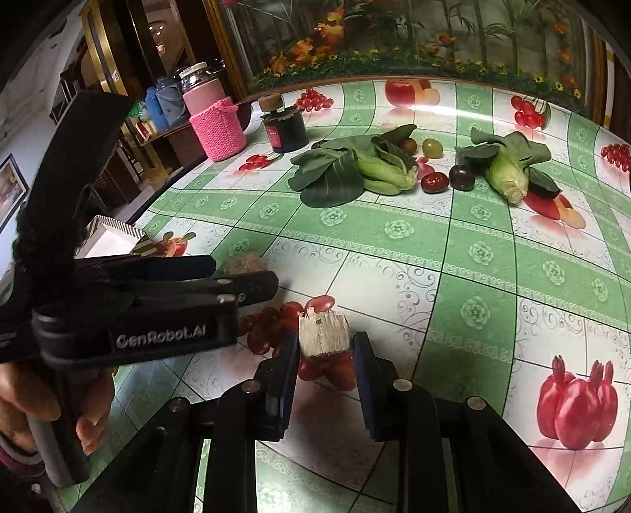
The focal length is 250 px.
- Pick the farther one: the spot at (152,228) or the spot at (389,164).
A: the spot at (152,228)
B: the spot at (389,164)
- A: the spot at (152,228)
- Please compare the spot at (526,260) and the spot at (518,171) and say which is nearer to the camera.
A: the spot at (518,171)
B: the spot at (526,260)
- B: the spot at (526,260)
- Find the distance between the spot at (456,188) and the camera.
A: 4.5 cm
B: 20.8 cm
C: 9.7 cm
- B: 20.8 cm
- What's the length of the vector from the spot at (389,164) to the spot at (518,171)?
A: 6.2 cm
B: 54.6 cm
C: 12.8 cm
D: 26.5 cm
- C: 12.8 cm
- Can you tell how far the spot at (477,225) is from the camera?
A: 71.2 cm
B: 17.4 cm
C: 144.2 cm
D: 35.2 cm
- B: 17.4 cm
